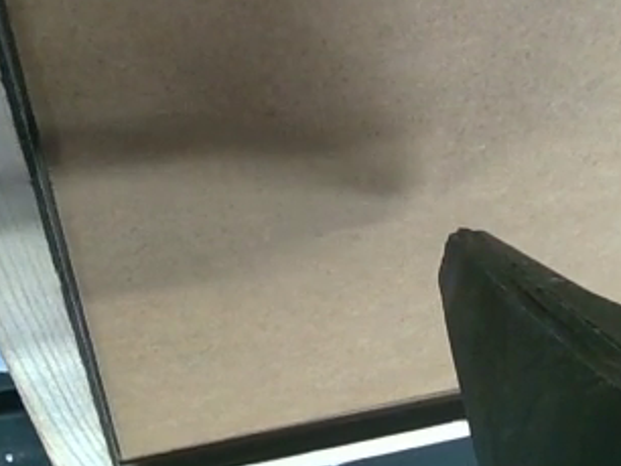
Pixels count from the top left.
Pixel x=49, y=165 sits 13.7 cm from the camera.
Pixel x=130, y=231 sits 15.7 cm from the camera.
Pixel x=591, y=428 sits 9.2 cm from the camera.
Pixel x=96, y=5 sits 11.6 cm from the camera.
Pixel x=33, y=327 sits 16.0 cm from the camera.
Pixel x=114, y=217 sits 15.3 cm from the camera.
